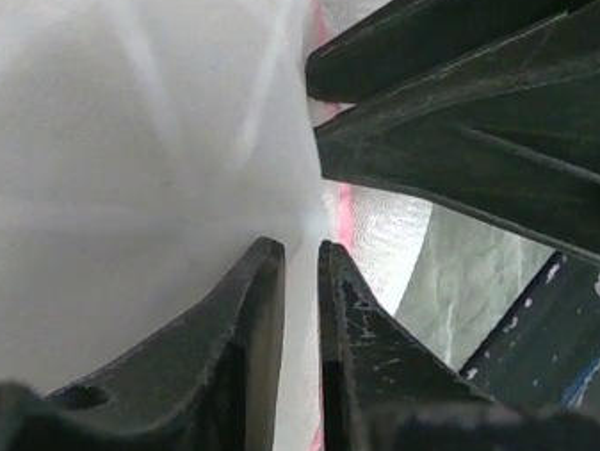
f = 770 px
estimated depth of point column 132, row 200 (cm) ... 14.4
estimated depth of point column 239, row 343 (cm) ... 9.4
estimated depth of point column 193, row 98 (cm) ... 14.8
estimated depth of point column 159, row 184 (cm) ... 14.6
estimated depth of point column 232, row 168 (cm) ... 15.5
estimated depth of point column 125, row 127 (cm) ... 14.1
